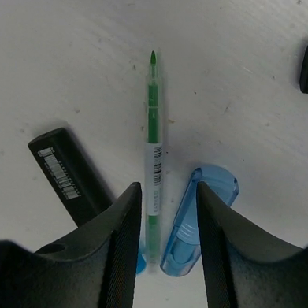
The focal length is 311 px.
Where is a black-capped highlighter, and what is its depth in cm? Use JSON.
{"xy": [68, 175], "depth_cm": 16.8}
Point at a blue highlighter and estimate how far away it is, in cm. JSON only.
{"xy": [187, 227], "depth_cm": 18.0}
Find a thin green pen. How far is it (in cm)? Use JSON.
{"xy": [152, 122], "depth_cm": 16.0}
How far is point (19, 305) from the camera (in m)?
0.036
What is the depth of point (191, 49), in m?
0.145
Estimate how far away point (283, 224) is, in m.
0.189
